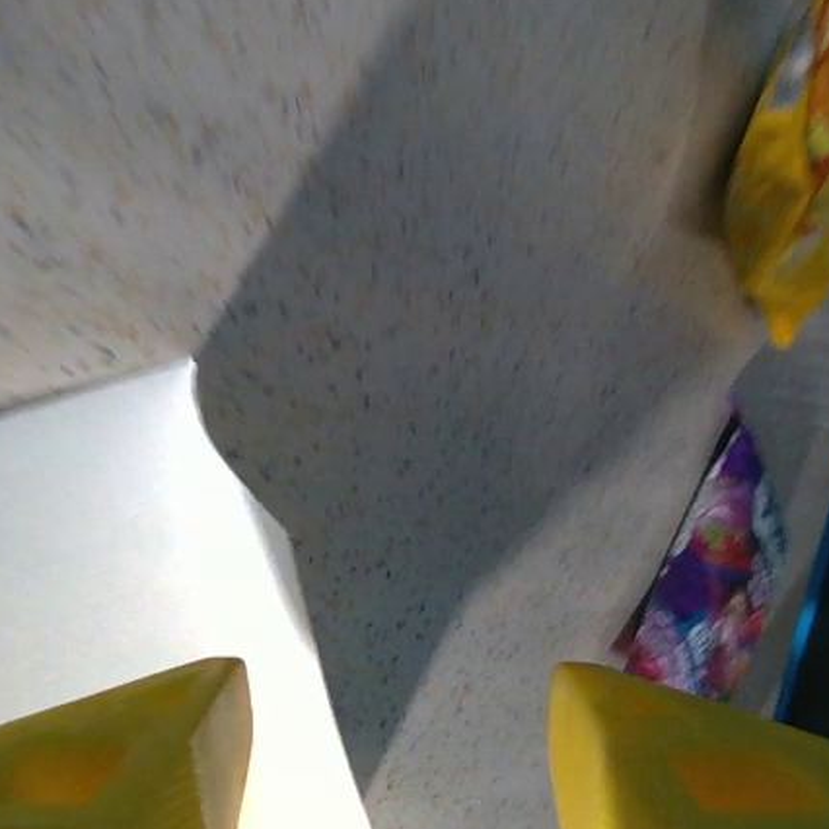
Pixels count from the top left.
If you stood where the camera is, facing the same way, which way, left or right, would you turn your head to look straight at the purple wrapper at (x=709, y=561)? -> Right.
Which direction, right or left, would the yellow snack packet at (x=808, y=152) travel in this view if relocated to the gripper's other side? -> Left.
